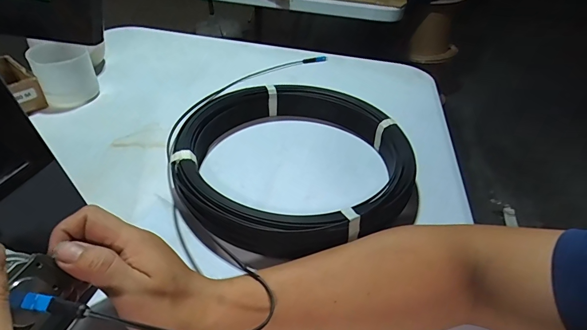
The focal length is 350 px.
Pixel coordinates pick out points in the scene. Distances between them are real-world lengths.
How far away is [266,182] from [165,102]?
0.259m

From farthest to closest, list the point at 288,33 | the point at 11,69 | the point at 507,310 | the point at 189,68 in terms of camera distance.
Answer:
the point at 288,33 > the point at 189,68 > the point at 11,69 > the point at 507,310

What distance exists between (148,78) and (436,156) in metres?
0.518

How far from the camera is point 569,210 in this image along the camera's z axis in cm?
152.7

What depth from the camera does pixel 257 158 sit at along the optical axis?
0.503m

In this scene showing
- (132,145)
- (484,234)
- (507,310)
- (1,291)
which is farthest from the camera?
(132,145)

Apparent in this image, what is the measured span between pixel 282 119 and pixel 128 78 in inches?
11.95

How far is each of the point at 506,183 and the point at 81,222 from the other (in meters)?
1.760

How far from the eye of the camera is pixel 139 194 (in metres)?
0.434

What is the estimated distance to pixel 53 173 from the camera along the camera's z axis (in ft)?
0.955

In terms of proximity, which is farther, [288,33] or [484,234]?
[288,33]

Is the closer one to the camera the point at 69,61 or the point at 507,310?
the point at 507,310

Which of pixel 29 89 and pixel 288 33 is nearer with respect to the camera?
pixel 29 89

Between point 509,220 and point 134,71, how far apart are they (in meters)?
1.440

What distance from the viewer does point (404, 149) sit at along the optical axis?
1.489ft

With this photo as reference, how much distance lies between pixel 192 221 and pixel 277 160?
15.9cm

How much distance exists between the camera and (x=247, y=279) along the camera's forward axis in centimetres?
28.9

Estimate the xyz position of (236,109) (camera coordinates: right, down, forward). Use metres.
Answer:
(-0.085, -0.083, 0.529)

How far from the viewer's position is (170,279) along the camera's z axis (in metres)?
0.254

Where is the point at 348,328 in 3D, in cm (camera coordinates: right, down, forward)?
(4.4, 13.0, 28.2)

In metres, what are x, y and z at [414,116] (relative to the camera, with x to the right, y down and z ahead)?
(0.205, -0.082, 0.601)

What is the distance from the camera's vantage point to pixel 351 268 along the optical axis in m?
0.286

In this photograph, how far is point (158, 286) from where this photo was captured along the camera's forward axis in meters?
0.247
